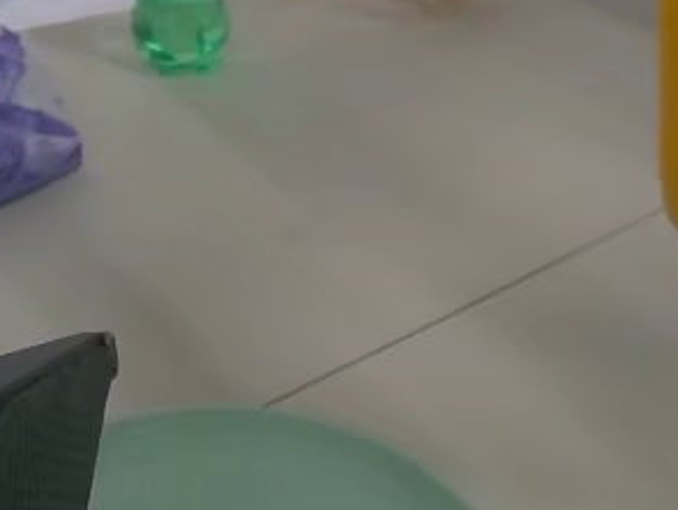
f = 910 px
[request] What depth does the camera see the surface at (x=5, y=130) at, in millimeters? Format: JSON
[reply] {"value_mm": 443}
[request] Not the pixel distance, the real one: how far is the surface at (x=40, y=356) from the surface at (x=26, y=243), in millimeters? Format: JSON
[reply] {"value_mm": 353}
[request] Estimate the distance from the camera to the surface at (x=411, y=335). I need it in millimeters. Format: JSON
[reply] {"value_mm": 384}
